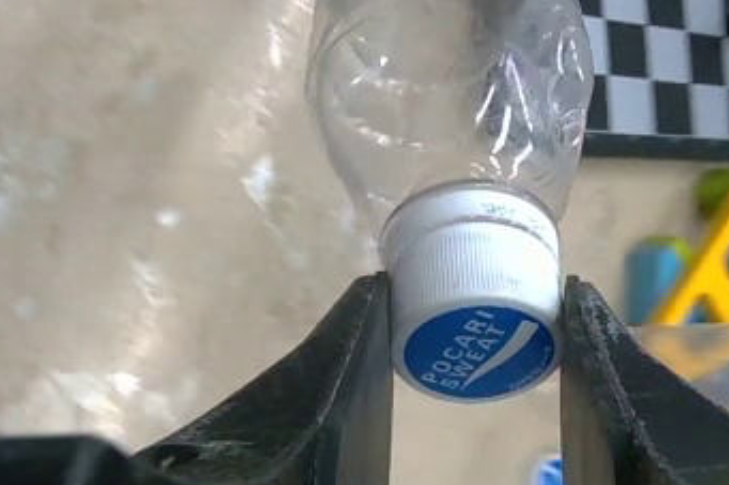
Input: Sorting by position in the frame with the highest in the image listed first, which of the bottle @ (450, 84) or the white cap @ (473, 251) comes first?
(1) the bottle
(2) the white cap
Output: 1
Input: Turn the image upside down: which of the white cap @ (473, 251) or the bottle @ (450, 84) would now appear higher?
(1) the bottle
(2) the white cap
Output: 2
